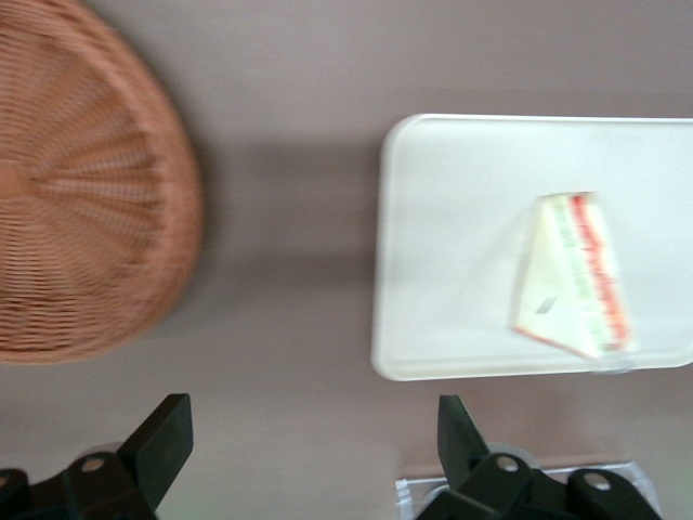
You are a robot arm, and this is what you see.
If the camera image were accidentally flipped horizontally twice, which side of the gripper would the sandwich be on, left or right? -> right
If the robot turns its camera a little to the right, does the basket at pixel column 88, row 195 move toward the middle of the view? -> no
